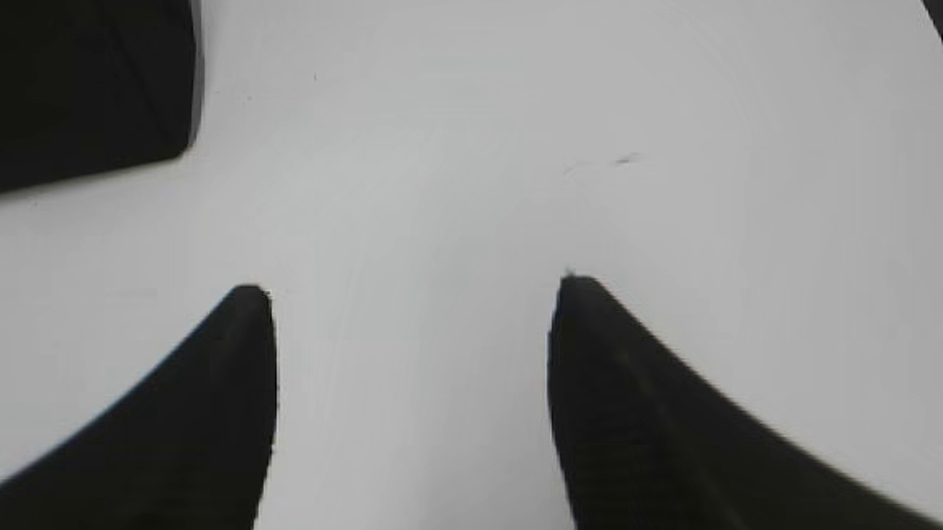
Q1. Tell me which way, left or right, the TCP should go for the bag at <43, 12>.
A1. left

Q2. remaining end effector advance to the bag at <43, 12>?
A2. 21.9 cm

